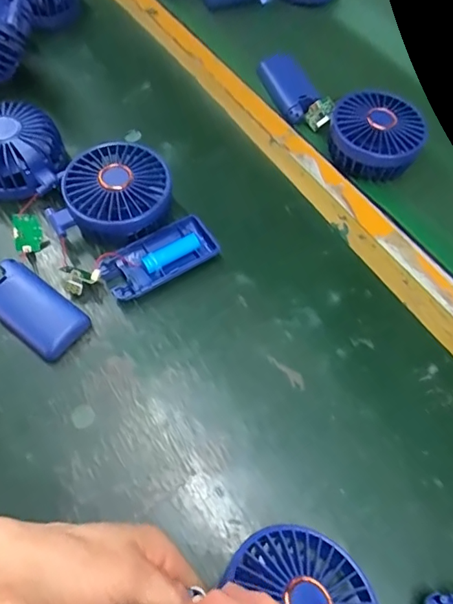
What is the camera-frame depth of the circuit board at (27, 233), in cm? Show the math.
Edge pixels: (27, 213), (27, 252)
Physical span across the line of sight ~ 3.2 cm
Span in the image = 252 - 213 = 39 px
Focal length ~ 480 px
Distance = focal length * physical span / span in the image = 480 * 3.2 / 39 = 39.4 cm
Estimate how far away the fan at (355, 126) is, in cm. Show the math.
Edge pixels: (258, 75), (427, 138)
Physical span across the line of sight ~ 17.9 cm
Span in the image = sqrt((427 - 258)**2 + (138 - 75)**2) = 180 px
Distance = focal length * physical span / span in the image = 480 * 17.9 / 180 = 47.7 cm
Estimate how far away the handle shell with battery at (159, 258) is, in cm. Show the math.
Edge pixels: (106, 285), (210, 232)
Physical span across the line of sight ~ 9.6 cm
Span in the image = sqrt((210 - 106)**2 + (285 - 232)**2) = 117 px
Distance = focal length * physical span / span in the image = 480 * 9.6 / 117 = 39.4 cm
